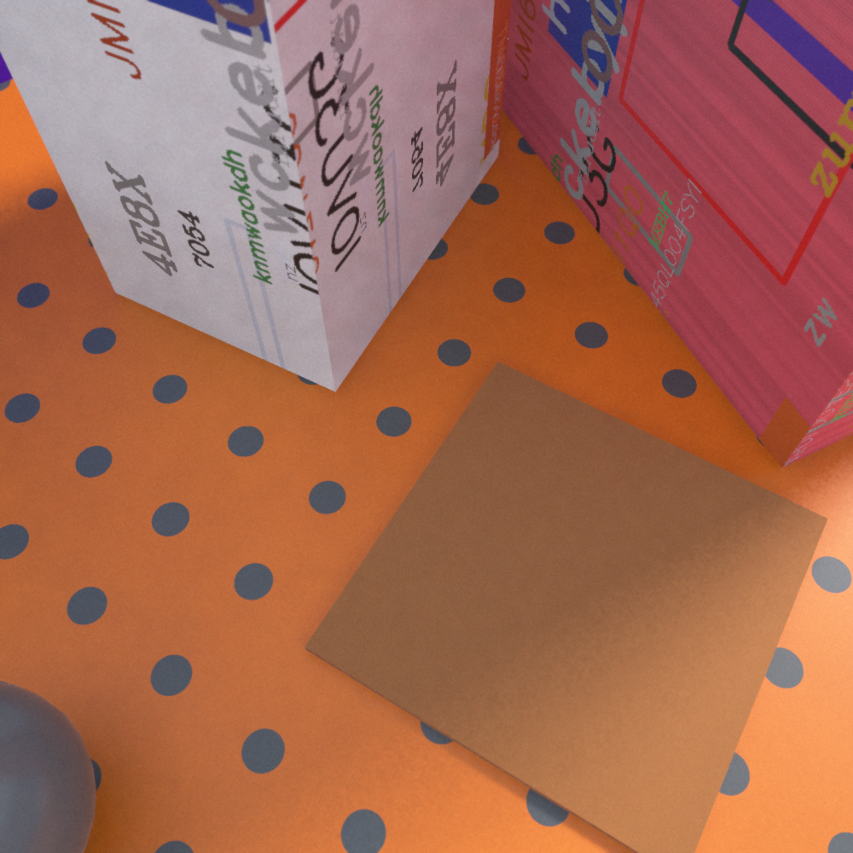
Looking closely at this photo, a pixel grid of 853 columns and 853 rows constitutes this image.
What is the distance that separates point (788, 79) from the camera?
0.515 feet

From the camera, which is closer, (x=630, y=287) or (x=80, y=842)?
(x=80, y=842)

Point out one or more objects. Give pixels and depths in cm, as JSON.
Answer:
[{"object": "tile", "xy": [577, 608], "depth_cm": 18.6}]

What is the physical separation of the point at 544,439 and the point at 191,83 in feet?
0.355

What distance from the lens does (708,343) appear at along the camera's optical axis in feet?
0.699

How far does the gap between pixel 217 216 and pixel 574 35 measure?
0.335ft

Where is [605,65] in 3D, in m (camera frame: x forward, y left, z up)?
(0.208, -0.042, 0.086)

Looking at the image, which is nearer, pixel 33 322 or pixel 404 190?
pixel 404 190

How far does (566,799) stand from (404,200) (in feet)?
0.439

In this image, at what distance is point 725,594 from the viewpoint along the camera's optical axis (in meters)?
0.187

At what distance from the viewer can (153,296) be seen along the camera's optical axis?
22.3 cm

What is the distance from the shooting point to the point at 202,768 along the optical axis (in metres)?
0.172

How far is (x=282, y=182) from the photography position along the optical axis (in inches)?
6.28

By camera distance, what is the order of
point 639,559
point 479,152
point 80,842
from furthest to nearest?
point 479,152 → point 639,559 → point 80,842

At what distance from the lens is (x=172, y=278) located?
21.0cm

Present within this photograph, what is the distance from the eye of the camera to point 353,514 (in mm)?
200

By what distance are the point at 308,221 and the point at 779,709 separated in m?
0.135

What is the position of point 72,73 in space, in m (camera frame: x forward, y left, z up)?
(0.165, 0.066, 0.066)
